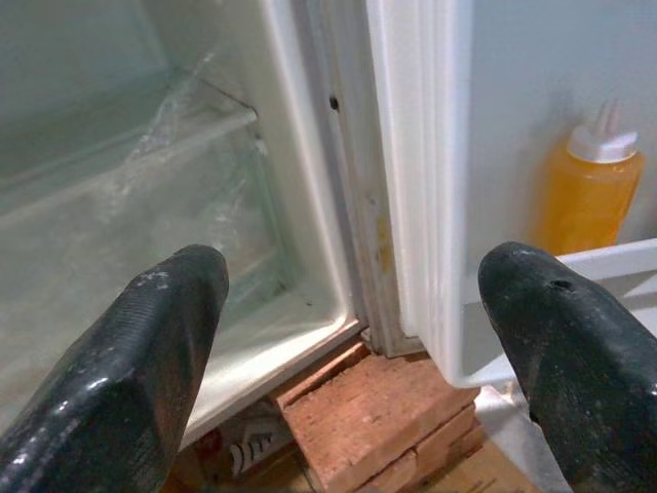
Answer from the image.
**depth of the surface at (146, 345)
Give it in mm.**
Its depth is about 61 millimetres.

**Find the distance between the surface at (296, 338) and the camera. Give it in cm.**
46.0 centimetres from the camera.

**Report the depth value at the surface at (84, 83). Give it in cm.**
About 50.7 centimetres from the camera.

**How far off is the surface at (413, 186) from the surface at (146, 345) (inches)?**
They're about 8.5 inches apart.

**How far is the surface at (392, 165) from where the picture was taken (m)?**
Maybe 0.273 metres.

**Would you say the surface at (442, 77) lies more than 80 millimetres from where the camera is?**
Yes.

